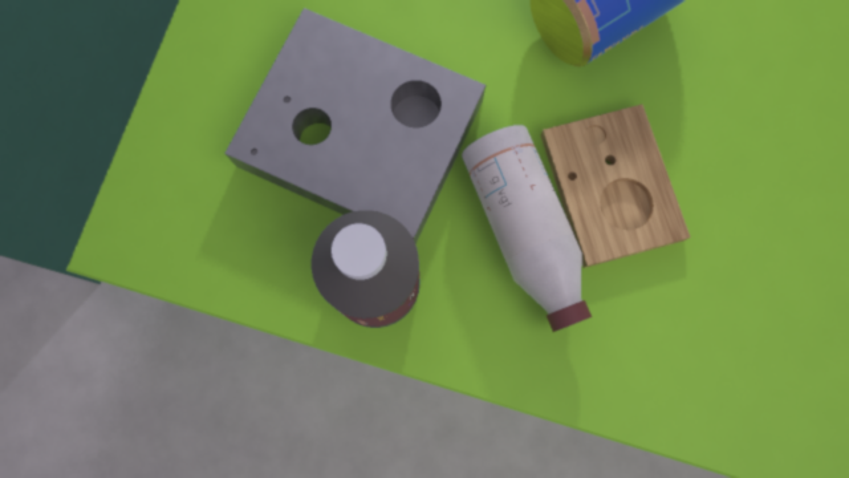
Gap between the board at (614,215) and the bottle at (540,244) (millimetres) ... 9
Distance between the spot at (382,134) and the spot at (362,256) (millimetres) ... 153
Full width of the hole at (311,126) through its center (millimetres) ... 30
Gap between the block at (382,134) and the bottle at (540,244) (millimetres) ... 5
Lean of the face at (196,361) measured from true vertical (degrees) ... 90
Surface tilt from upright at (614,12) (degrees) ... 48
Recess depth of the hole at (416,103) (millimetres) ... 29
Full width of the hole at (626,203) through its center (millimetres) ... 41
